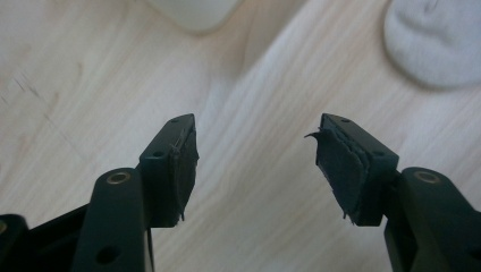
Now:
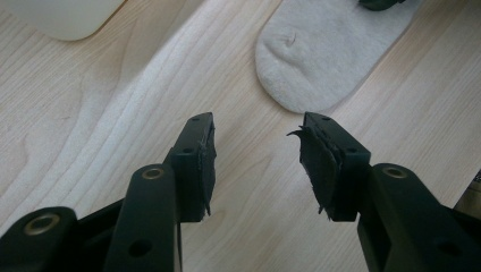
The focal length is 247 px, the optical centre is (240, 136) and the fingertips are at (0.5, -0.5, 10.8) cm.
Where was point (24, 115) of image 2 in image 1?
[165, 99]
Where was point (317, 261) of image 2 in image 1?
out of view
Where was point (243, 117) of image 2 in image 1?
[370, 94]
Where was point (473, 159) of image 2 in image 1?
out of view
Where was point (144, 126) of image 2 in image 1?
[267, 107]
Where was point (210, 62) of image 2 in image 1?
[333, 41]
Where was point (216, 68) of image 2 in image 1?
[339, 46]
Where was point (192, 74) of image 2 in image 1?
[314, 53]
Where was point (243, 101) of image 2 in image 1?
[369, 78]
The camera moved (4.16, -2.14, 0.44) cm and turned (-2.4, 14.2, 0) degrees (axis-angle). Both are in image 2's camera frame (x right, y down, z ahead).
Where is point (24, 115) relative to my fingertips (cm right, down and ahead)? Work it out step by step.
Same point in image 1: (165, 99)
Lens distortion: small
Corrected for the turn = (165, 99) rotated by (2.4, -14.2, 0) degrees = (90, 83)
Shift in x = 90 − 24 = 66 px
Pixels from centre = 90 − 240 = -150 px
Depth = (focal length × move right − pixels from centre × move ahead) ÷ shift = (247 × 4.16 − (-150) × 0.44) ÷ 66 = (1027.52 − (-66)) ÷ 66 = 1093.52 ÷ 66 = 16.6 cm
Right of the camera ≈ -14.7 cm
Down from the camera ≈ -1.5 cm
From the fingertips = (right, down, depth) − fingertips = (-14.7, -1.5, 16.6) − (0.5, -0.5, 10.8) = (-15.2, -1.0, 5.8) cm
Between the fingers? no
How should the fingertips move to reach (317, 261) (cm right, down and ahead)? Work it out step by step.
Same point in image 1: out of view, so can't triangulate
Depth ≈ 16.6 cm
Right of the camera = (x − centre x) × depth ÷ focal length = (317 − 240) × 16.6 ÷ 247 = 5.2 cm
Down from the camera = (y − centre y) × depth ÷ focal length = (261 − 136) × 16.6 ÷ 247 = 8.4 cm
From the fingertips = (right, down, depth) − fingertips = (5.2, 8.4, 16.6) − (0.5, -0.5, 10.8) = (4.7, 8.9, 5.8) cm
Between the fingers? no
